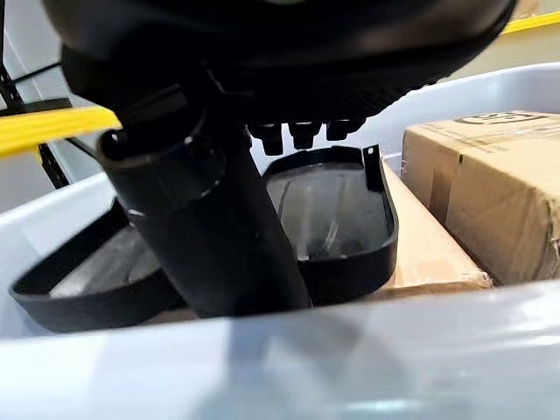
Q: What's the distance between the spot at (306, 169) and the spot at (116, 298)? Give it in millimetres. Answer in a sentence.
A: That's roughly 207 mm.
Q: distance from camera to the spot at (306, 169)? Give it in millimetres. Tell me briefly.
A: Roughly 281 mm from the viewpoint.
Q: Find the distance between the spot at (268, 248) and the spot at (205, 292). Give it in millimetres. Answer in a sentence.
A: The distance is about 21 mm.
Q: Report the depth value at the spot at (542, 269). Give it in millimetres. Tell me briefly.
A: Roughly 117 mm from the viewpoint.
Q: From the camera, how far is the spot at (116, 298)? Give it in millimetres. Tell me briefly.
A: 135 mm.
